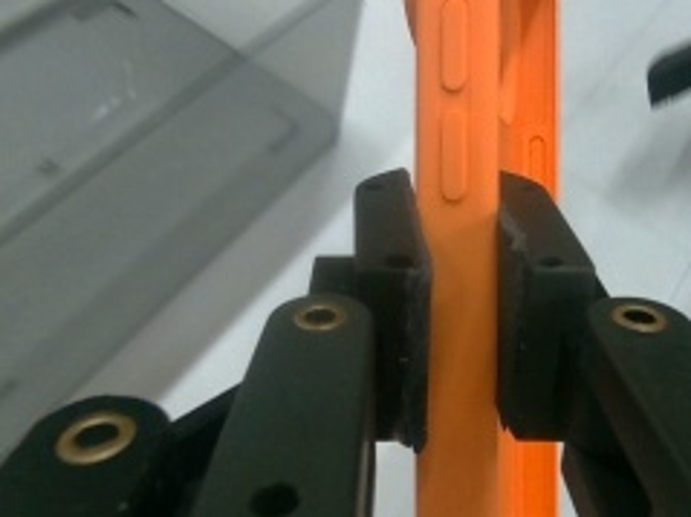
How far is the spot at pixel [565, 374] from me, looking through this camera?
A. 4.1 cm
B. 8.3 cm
B
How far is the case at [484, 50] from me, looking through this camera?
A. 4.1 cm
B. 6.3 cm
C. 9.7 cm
C
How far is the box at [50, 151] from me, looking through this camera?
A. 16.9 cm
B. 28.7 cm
B
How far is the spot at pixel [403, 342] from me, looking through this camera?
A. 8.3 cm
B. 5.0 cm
A
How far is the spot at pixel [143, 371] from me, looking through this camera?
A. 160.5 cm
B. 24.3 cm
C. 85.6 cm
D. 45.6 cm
B
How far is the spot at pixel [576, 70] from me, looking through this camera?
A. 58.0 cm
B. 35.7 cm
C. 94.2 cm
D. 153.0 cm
B
